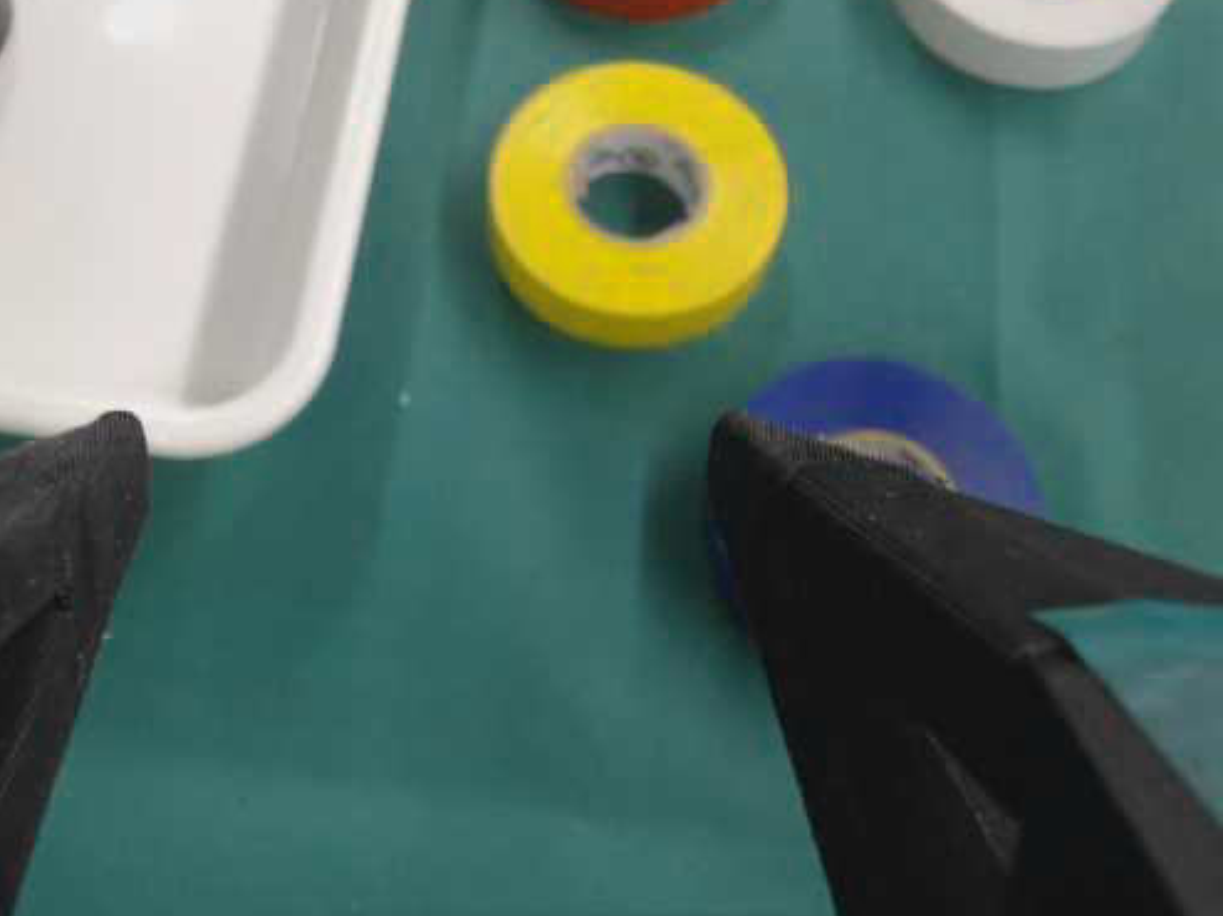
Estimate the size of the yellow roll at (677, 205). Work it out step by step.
True size ~ 7.3 cm
Opposite edges: (491, 205), (786, 205)
Apparent size = 786 - 491 = 295 px
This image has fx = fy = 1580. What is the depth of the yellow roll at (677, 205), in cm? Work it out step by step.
Distance = focal length * true size / apparent size = 1580 * 7.3 / 295 = 39.1 cm
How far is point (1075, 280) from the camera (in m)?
0.401
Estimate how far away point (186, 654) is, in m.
0.362
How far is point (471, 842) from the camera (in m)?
0.344
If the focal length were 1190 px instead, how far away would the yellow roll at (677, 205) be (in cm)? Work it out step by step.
Distance = focal length * true size / apparent size = 1190 * 7.3 / 295 = 29.4 cm
